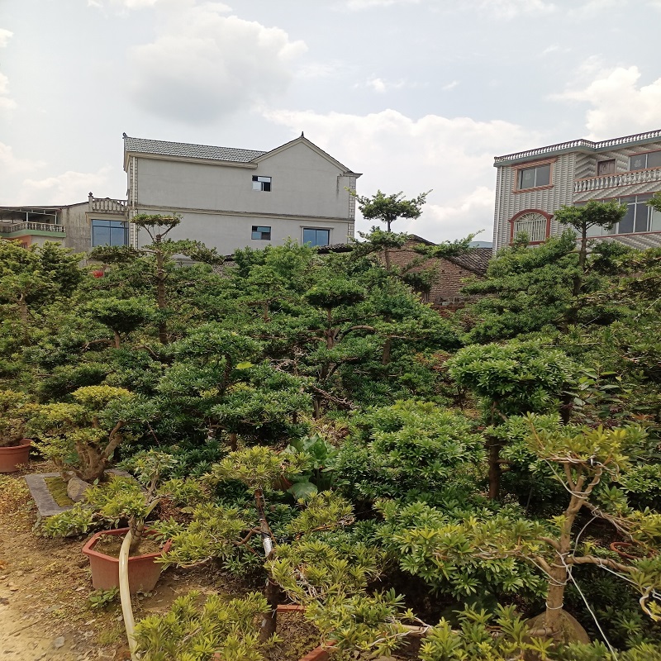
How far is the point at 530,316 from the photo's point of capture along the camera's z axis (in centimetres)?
773

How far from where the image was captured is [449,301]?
1545 cm

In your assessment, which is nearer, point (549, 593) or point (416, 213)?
point (549, 593)

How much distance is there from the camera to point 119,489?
134 inches

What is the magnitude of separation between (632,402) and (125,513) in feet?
11.6

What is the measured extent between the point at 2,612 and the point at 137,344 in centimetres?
334

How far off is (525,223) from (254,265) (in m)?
14.6

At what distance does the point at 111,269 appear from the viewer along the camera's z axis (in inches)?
337

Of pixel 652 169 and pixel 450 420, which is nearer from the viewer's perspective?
pixel 450 420

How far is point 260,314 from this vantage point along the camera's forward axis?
27.2ft

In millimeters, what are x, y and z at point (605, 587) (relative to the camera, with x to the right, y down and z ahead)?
(1396, 1308, 2500)

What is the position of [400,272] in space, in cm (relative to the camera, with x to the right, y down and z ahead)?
(154, -129, 1087)

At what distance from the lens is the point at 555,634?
1.97 meters

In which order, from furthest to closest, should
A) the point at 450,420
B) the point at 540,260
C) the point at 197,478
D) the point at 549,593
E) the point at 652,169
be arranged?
the point at 652,169, the point at 540,260, the point at 197,478, the point at 450,420, the point at 549,593

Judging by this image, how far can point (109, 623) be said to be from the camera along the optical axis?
303cm

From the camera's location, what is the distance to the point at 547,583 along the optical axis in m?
2.26

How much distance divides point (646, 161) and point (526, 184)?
170 inches

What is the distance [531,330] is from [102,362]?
626 cm

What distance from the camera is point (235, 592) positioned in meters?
3.24

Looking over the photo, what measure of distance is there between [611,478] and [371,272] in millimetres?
6150

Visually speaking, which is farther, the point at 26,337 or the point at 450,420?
the point at 26,337

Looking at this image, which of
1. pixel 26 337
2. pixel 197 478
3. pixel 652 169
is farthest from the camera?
pixel 652 169

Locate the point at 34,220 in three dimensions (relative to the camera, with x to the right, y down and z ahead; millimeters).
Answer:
(-16428, -6117, 27281)
